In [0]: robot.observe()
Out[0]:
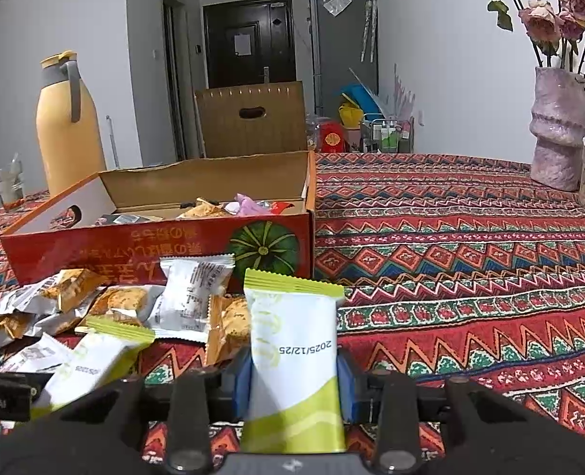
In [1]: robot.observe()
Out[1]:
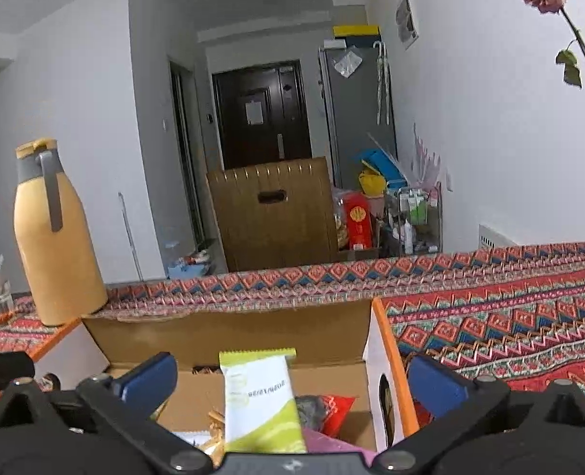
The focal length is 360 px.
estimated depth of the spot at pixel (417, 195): 181 centimetres.
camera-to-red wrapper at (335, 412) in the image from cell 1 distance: 23 centimetres.
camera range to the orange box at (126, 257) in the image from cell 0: 28 centimetres.
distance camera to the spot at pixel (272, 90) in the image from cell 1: 448 centimetres.
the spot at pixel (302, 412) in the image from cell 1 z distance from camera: 23 centimetres.
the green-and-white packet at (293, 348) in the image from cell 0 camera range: 14 centimetres.
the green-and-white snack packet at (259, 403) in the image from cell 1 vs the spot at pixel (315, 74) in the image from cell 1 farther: The spot at pixel (315, 74) in the image from cell 1.
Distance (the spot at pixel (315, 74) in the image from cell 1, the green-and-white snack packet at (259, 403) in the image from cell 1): 475 centimetres.
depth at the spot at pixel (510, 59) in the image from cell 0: 86 centimetres.
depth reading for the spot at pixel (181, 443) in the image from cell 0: 6 centimetres.
